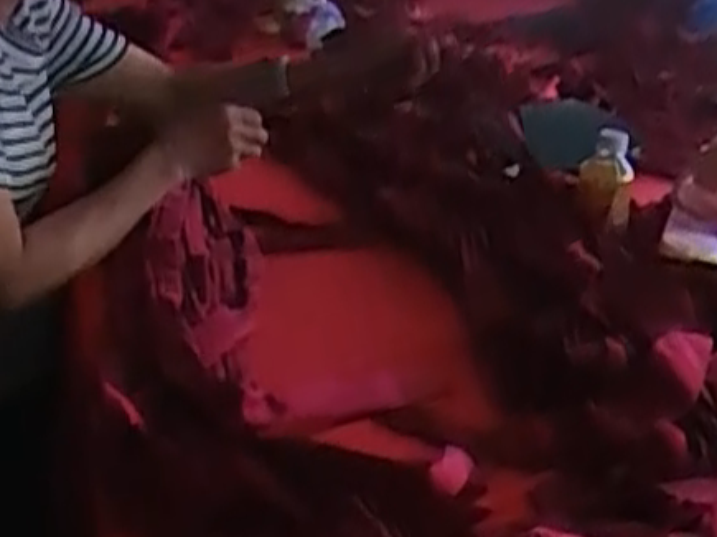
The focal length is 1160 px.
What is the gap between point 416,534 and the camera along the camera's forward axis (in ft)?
2.268

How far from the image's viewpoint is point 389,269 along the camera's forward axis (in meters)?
1.136

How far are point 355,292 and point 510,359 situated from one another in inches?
9.01

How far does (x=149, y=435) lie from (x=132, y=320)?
0.584 feet

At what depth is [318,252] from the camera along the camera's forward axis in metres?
1.142

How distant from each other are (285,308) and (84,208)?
0.206 m

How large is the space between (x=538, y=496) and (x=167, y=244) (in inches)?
17.47

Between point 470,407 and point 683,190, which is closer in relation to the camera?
point 470,407

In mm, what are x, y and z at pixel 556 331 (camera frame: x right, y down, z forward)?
(158, 51, 937)

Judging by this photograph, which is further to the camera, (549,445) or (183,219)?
(183,219)

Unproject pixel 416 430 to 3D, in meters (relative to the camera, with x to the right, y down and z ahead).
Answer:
(0.041, 0.116, 0.834)

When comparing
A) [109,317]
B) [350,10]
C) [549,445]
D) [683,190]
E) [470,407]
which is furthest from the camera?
[350,10]

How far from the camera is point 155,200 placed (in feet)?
3.605

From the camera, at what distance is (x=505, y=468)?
0.799 metres

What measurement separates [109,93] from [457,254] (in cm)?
42.9

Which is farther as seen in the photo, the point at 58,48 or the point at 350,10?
the point at 350,10

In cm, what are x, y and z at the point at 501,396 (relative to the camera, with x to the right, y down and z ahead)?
(11.2, 10.0, 91.4)

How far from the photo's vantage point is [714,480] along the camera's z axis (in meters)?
0.711

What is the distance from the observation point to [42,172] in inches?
47.65

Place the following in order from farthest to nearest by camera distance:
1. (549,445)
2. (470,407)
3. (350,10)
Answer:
1. (350,10)
2. (470,407)
3. (549,445)

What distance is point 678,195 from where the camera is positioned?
47.39 inches

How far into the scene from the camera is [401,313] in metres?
1.088

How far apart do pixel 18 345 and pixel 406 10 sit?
5.740ft
